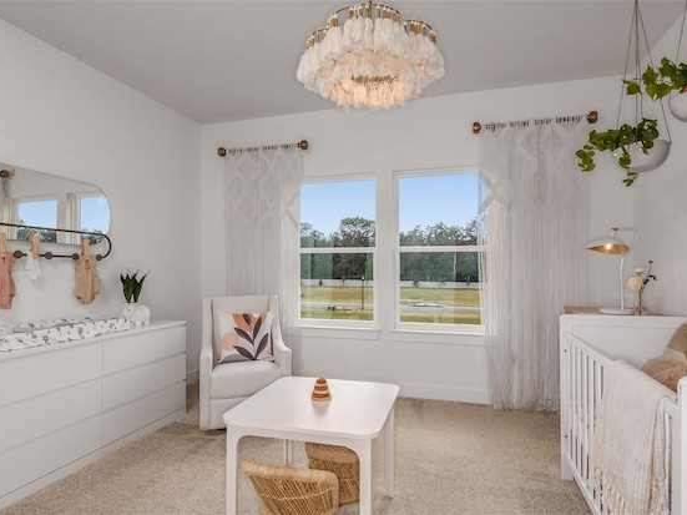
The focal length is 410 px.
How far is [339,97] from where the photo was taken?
1.80 meters

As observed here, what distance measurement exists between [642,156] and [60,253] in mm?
3514

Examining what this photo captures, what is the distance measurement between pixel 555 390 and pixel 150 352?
3035 millimetres

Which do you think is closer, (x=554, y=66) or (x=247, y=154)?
(x=554, y=66)

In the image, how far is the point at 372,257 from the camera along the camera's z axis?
3867 mm

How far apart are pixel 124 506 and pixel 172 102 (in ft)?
10.3

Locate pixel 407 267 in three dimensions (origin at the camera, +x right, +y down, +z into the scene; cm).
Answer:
(58, 9, 377)

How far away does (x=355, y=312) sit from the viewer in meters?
3.92

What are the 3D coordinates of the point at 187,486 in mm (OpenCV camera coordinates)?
(-816, 1201, 2173)

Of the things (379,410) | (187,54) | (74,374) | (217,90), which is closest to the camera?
(379,410)

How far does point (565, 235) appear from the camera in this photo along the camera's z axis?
3224mm

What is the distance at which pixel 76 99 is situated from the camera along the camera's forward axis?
294 cm

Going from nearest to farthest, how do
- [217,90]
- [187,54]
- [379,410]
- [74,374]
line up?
[379,410]
[74,374]
[187,54]
[217,90]

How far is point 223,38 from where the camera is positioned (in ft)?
8.75

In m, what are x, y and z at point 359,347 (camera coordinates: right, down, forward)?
(0.15, 0.82, 3.79)

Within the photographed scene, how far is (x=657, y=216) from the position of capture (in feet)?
9.02

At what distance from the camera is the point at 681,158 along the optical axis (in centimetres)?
243

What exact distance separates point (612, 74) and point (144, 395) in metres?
4.17

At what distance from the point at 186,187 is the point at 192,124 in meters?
0.66

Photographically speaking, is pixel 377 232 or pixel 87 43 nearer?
pixel 87 43

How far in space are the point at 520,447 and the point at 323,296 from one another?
208 cm

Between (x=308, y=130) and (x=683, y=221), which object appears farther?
(x=308, y=130)

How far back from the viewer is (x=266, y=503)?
163 centimetres
